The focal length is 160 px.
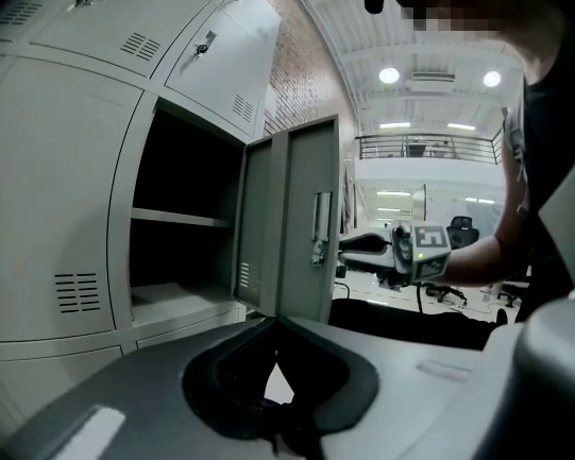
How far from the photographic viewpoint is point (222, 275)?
467 mm

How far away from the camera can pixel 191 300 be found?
0.345m

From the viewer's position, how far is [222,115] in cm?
34.1

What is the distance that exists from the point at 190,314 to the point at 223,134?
43.9 cm

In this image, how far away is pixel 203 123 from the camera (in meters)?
0.312

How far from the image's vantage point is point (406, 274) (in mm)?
229

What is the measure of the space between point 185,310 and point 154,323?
0.075 meters

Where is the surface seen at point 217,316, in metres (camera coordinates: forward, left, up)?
(0.348, 0.176, -0.214)

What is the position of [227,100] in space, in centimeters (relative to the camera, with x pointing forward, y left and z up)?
(34.7, 15.2, 34.3)

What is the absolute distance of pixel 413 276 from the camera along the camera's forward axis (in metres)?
0.223

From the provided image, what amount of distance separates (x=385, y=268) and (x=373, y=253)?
0.106 ft

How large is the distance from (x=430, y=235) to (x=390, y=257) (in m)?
0.076

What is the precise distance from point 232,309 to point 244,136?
1.582 feet

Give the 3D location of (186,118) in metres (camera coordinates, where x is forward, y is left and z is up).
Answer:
(0.281, 0.217, 0.249)

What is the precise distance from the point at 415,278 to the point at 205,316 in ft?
1.439

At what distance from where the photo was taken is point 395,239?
9.99 inches

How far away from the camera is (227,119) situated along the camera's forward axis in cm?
35.6

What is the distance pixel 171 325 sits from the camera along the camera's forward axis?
0.248 metres
